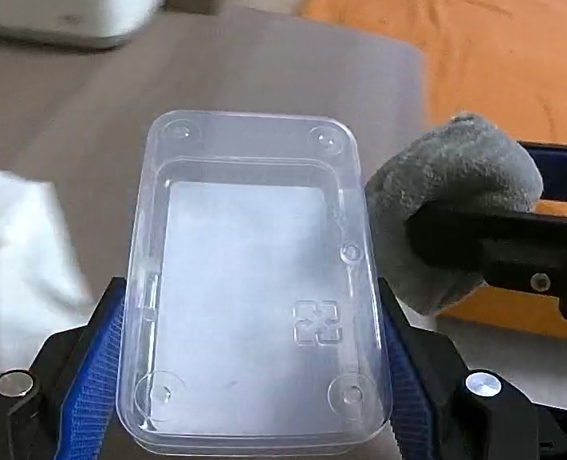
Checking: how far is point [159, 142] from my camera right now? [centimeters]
12.6
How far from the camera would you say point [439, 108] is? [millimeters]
883
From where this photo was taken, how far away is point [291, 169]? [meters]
0.132
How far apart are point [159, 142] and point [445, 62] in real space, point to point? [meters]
1.025
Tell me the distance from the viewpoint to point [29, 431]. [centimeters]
6.9
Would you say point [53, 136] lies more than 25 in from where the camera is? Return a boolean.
False
